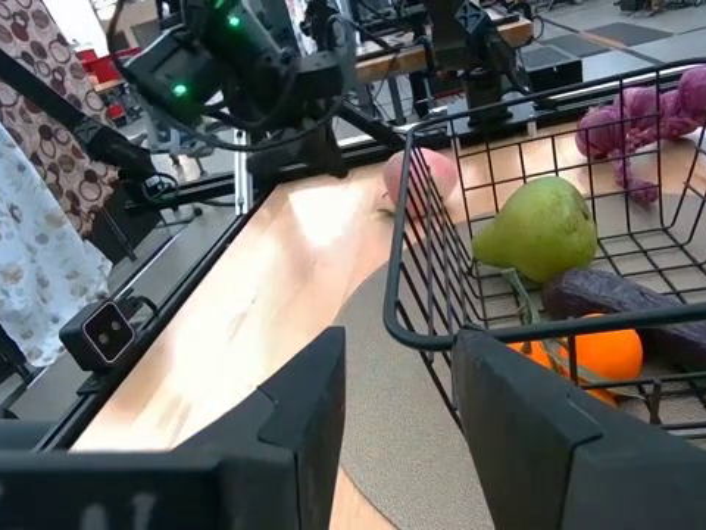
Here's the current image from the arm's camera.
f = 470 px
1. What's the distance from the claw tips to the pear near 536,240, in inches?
10.1 inches.
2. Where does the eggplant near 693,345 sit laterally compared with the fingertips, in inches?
Right by 6.2 inches.
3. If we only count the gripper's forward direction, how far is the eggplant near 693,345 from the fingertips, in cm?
11.2 centimeters.
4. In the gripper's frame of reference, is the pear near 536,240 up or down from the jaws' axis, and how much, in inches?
Down by 1.8 inches.
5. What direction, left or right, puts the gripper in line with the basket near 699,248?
Right.
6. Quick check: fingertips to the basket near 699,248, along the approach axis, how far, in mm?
241 millimeters.
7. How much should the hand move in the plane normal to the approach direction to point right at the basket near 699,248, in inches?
Right by 9.7 inches, down by 2.3 inches.
